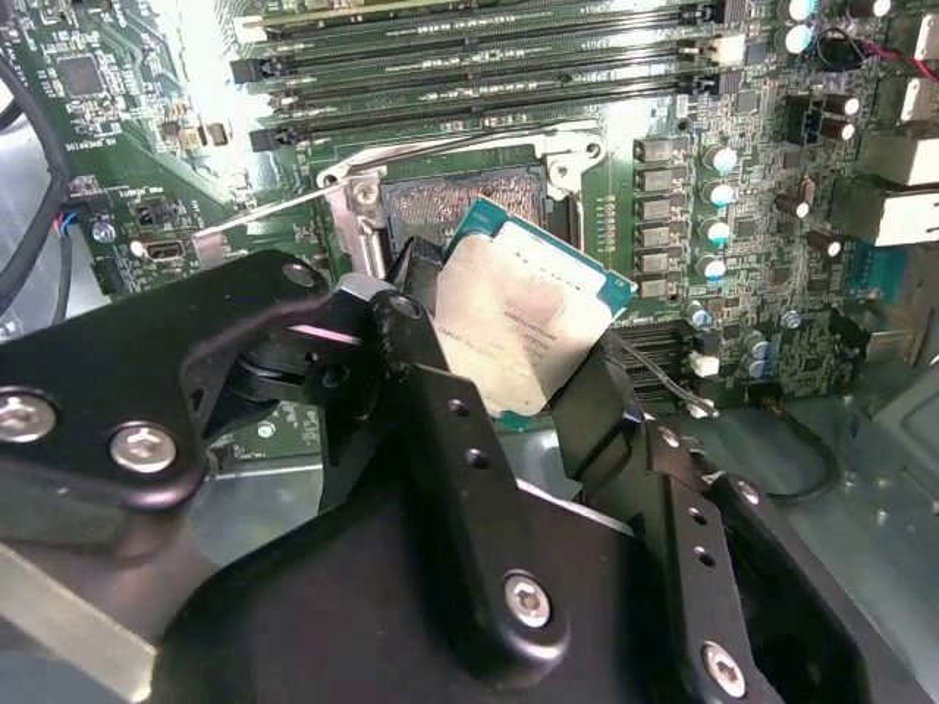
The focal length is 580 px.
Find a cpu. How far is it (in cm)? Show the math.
Location: (515, 327)
Opposite edges: (439, 275), (583, 360)
Apparent size = √((583 − 439)² + (360 − 275)²) = 167 px
Physical size ≈ 4.3 cm
Depth = focal length × physical size / apparent size = 580 × 4.3 / 167 = 14.9 cm
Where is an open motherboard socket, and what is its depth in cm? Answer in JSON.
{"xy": [448, 198], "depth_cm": 21.1}
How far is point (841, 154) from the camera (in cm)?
21.0
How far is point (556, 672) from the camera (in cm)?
6.5
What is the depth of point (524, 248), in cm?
13.7
